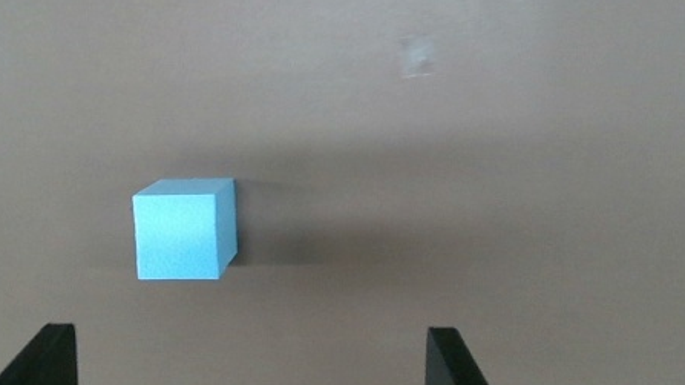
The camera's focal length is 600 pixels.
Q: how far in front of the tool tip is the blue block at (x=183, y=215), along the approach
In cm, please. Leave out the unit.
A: 24
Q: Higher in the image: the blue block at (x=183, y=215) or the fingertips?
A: the blue block at (x=183, y=215)
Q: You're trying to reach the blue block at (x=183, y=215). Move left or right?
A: left
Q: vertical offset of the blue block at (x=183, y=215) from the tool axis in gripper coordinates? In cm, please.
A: 3 down
